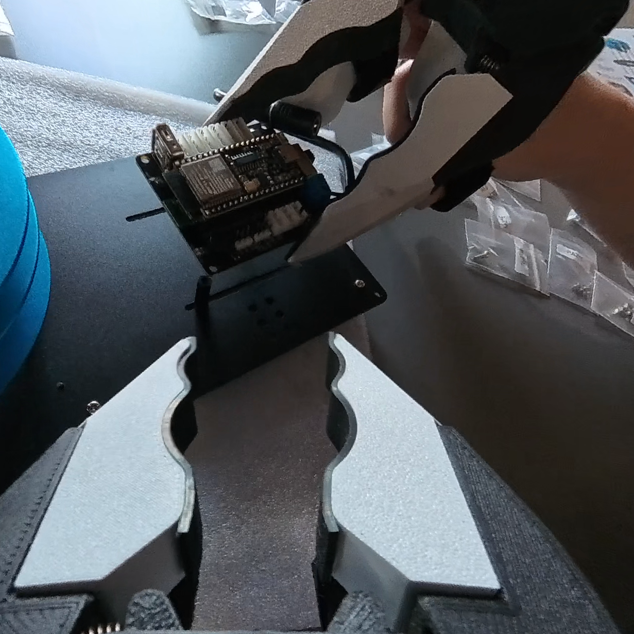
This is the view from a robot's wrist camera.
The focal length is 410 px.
[INFO] farther-by the surface at (7, 446) vs the surface at (351, 557): 5.9cm
[INFO] the surface at (457, 37) camera depth: 20.0cm
[INFO] the surface at (83, 258) depth value: 17.4cm
[INFO] sensor-to-surface at (588, 593) distance: 6.2cm
[INFO] camera range to the surface at (124, 57): 27.4cm
[INFO] the surface at (393, 550) z distance from camera: 6.4cm
[INFO] real distance the surface at (124, 57) to the surface at (588, 593): 33.5cm
